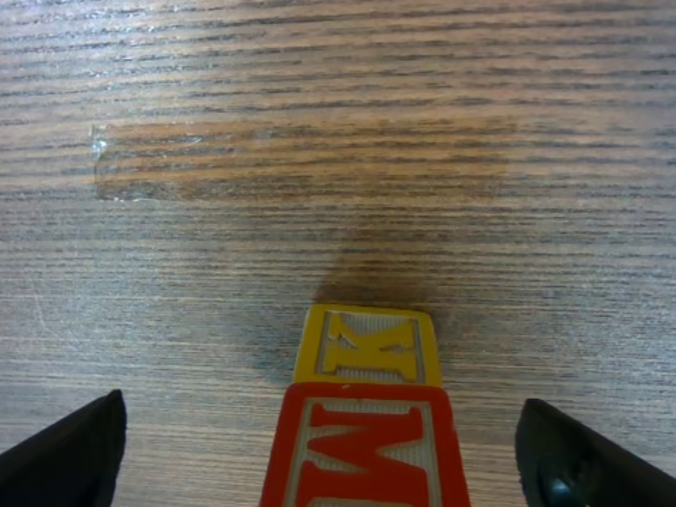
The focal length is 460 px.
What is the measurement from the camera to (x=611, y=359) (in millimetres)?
116

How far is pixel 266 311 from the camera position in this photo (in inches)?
4.64

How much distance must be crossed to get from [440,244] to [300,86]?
0.046 m

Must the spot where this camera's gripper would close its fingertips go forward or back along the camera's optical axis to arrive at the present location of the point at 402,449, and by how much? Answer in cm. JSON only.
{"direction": "back", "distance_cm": 2.1}

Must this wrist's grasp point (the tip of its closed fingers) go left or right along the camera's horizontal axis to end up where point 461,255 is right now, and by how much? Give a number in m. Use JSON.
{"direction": "right", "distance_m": 0.032}

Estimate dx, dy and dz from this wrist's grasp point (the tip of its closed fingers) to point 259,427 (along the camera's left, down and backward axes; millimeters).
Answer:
(20, 18, -43)

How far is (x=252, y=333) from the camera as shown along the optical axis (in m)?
0.121

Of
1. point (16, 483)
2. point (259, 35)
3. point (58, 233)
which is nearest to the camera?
point (16, 483)

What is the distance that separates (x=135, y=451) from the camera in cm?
14.9

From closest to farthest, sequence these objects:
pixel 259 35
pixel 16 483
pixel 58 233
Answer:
pixel 16 483, pixel 259 35, pixel 58 233

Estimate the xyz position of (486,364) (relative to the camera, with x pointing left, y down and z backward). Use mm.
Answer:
(-38, 29, -120)

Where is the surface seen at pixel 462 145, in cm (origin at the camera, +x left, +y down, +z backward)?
(-2.5, -2.2, -9.4)

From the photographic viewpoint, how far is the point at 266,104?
94 millimetres

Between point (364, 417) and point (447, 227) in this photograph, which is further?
point (447, 227)

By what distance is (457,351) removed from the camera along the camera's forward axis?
118mm

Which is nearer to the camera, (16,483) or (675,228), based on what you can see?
(16,483)

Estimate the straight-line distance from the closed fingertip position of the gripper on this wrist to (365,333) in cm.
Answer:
2.1

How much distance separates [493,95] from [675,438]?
0.353ft

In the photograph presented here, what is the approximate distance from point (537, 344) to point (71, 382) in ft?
0.440

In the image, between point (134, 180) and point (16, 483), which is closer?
point (16, 483)

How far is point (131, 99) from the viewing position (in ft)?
0.312

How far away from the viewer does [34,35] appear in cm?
9.1

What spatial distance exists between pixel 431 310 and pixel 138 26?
0.294 feet

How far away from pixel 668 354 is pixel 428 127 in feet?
0.271

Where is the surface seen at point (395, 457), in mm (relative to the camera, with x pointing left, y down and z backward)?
(-9, 32, -73)

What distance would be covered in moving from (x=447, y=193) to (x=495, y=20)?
0.111ft

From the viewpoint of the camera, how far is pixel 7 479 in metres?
0.060
